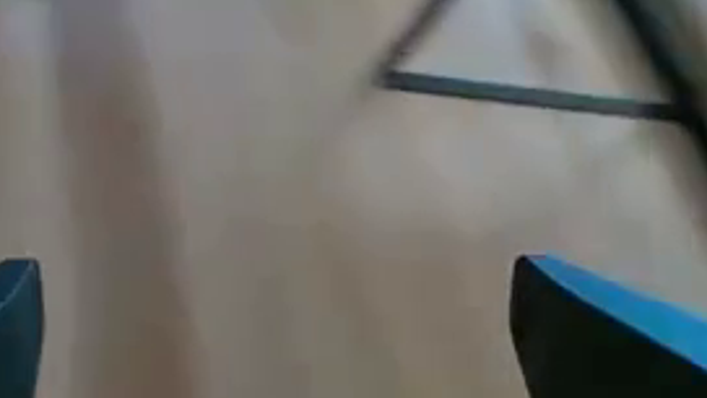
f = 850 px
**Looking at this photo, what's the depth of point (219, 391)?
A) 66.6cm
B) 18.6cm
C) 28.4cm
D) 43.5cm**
C

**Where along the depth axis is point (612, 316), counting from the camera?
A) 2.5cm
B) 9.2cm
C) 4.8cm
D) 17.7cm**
B

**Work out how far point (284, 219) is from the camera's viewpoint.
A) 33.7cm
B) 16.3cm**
A

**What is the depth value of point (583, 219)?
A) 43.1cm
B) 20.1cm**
A

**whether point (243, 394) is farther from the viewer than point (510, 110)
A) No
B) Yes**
A

